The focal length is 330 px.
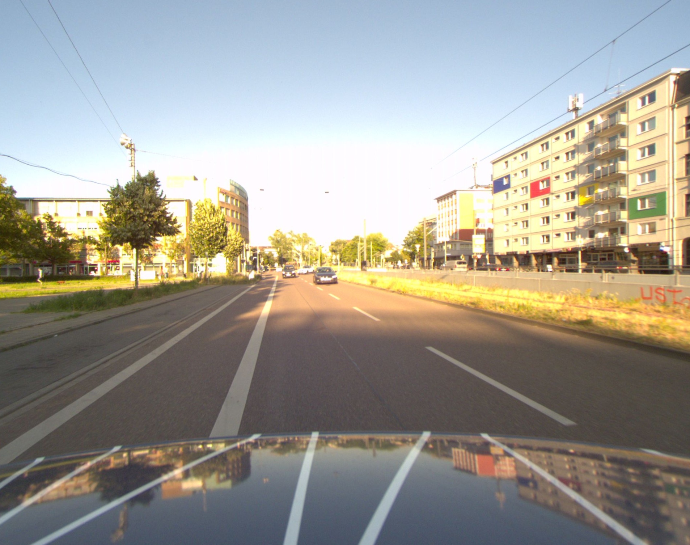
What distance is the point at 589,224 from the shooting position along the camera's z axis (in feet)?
151

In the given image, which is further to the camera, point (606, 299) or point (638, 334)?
point (606, 299)

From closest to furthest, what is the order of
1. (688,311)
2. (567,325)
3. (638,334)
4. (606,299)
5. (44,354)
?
(44,354) < (638,334) < (567,325) < (688,311) < (606,299)

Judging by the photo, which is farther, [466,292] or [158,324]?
[466,292]

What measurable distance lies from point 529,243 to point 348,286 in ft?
146

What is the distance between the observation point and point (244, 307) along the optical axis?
45.0 ft

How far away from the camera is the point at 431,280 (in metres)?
21.8

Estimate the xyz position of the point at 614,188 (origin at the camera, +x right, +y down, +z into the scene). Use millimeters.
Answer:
(32671, -10364, 43787)

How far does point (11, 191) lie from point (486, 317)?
5781 centimetres

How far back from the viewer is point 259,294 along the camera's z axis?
19.9m

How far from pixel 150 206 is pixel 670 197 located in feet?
158

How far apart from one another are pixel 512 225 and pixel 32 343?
215ft

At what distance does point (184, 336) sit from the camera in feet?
26.2

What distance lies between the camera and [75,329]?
814 centimetres

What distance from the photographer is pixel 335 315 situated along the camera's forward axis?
10893 millimetres

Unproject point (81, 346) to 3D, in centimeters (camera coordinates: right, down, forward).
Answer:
(-587, 163, 677)

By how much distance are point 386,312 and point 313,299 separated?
518 cm

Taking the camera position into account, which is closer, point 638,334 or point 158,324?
point 638,334

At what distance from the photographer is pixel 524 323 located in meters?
8.11

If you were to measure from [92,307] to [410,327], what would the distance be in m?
10.9

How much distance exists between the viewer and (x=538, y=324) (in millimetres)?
7931

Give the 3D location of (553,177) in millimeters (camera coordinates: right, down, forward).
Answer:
(30208, -14109, 51625)

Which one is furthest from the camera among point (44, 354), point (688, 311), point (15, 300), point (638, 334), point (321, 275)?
point (321, 275)
